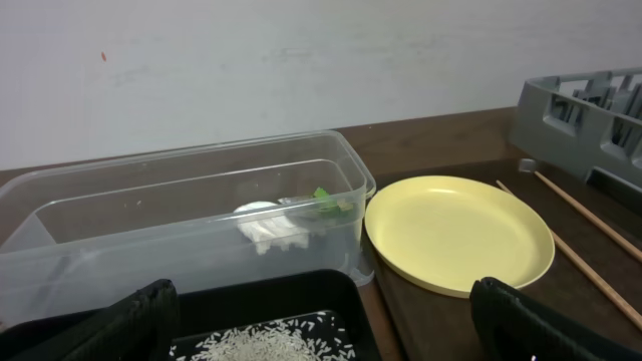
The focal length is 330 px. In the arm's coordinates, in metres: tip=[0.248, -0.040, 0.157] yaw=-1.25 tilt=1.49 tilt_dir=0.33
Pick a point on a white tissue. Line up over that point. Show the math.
White tissue: at (275, 231)
Spot straight below the gripper: below the image
Gap right in the image ≈ -0.040 m
Gap up in the image ≈ 0.138 m
Image right, in the arm's axes = (cos(yaw), sin(yaw)) = (cos(-1.25), sin(-1.25)) = (0.315, -0.949)
Image up, in the arm's axes = (-sin(yaw), cos(yaw)) = (0.949, 0.315)
Move = gap right × image right + gap up × image up = -0.040 × (0.315, -0.949) + 0.138 × (0.949, 0.315) = (0.118, 0.081) m
Target = tip + move = (0.248, -0.040) + (0.118, 0.081) = (0.366, 0.041) m
Length of the move = √(0.118² + 0.081²) = 0.143 m
Lined up to begin with (within 0.02 m)? 0.143 ≥ 0.02, so no
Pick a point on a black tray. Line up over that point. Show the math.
Black tray: at (288, 297)
Spot straight below the gripper: below the image
Gap right in the image ≈ -0.032 m
Gap up in the image ≈ 0.116 m
Image right, in the arm's axes = (cos(yaw), sin(yaw)) = (cos(-1.25), sin(-1.25)) = (0.315, -0.949)
Image up, in the arm's axes = (-sin(yaw), cos(yaw)) = (0.949, 0.315)
Move = gap right × image right + gap up × image up = -0.032 × (0.315, -0.949) + 0.116 × (0.949, 0.315) = (0.100, 0.067) m
Target = tip + move = (0.248, -0.040) + (0.100, 0.067) = (0.348, 0.027) m
Length of the move = √(0.100² + 0.067²) = 0.120 m
Lined up to begin with (within 0.02 m)? 0.120 ≥ 0.02, so no
